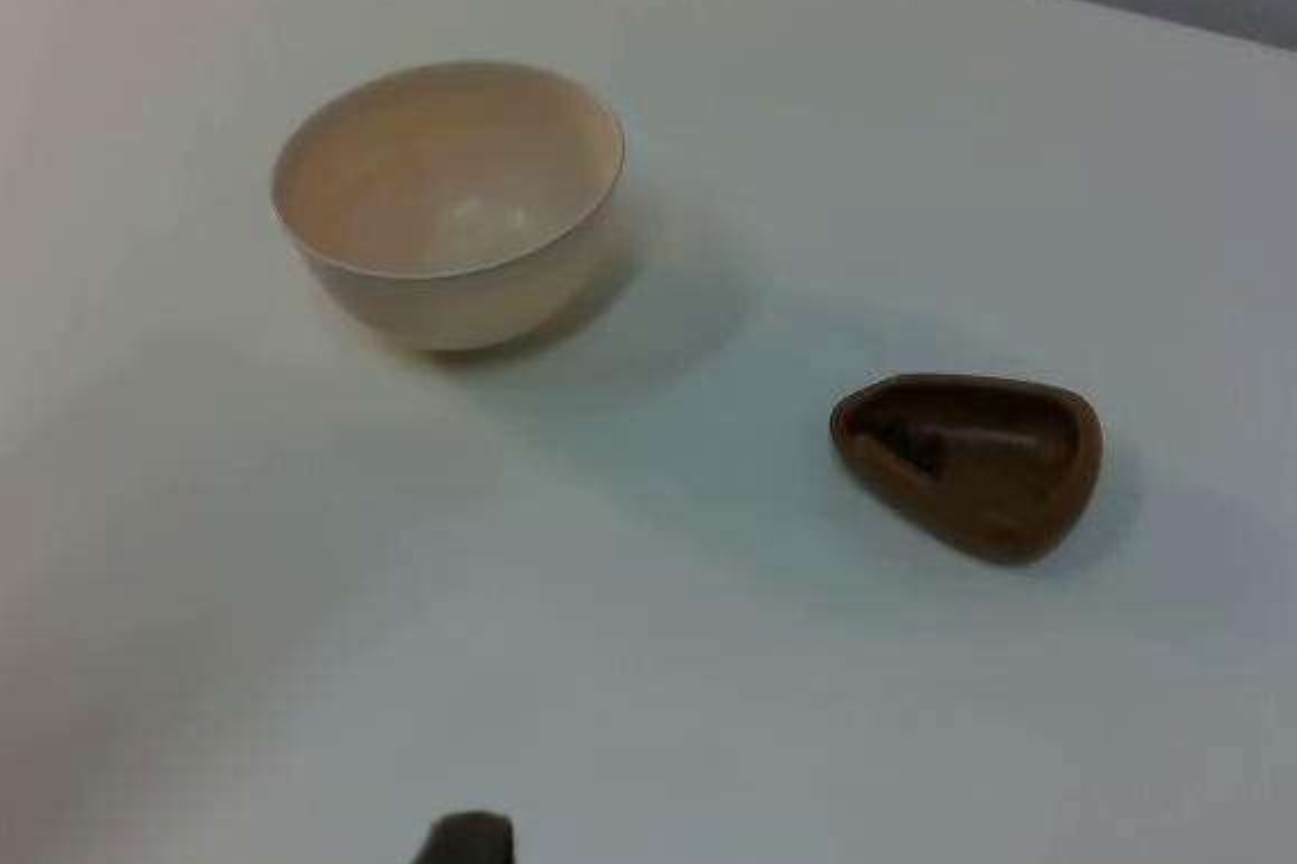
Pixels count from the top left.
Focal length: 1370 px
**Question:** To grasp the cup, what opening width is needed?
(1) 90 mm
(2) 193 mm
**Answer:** 1

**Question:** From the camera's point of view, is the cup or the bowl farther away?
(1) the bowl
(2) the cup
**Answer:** 1

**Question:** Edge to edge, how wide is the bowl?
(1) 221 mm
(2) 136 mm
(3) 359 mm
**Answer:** 2

